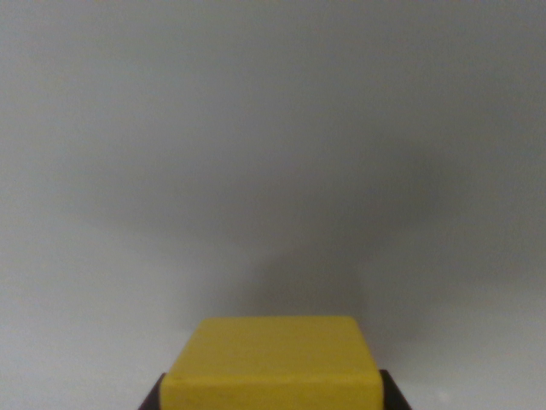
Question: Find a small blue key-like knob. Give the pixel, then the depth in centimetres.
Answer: I can't tell, because I don't see any small blue key-like knob.

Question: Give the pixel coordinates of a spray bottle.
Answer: The camera can't see the spray bottle from here.

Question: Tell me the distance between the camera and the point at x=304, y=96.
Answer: 15.6 centimetres

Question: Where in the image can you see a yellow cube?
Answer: x=275, y=359

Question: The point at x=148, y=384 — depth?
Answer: 16.9 centimetres

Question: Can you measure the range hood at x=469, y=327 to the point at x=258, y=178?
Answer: I can't tell, because I don't see any range hood.

